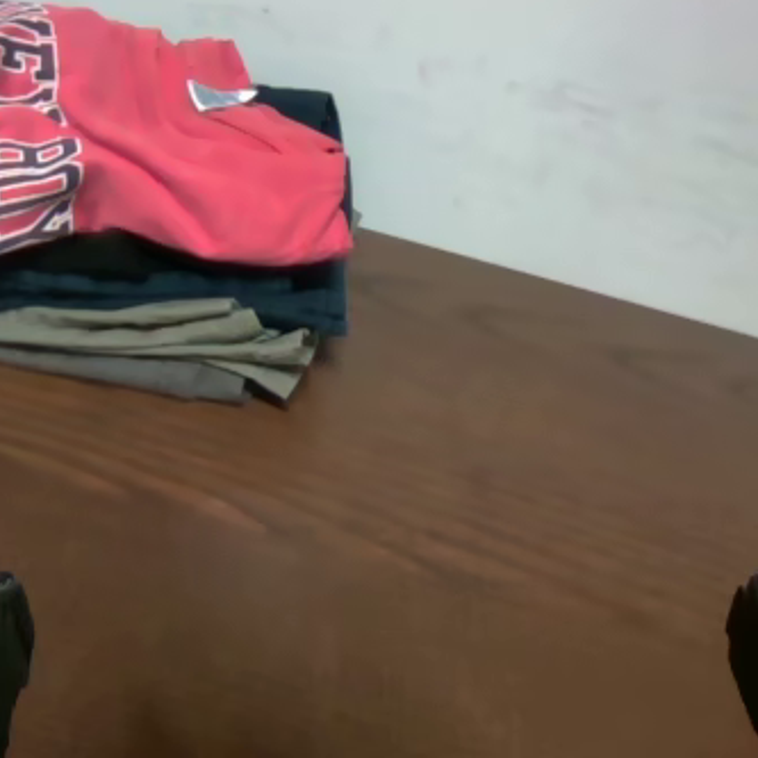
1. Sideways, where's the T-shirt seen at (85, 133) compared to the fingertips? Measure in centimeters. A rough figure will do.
left: 14
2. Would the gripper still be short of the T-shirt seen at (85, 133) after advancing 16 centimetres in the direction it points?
yes
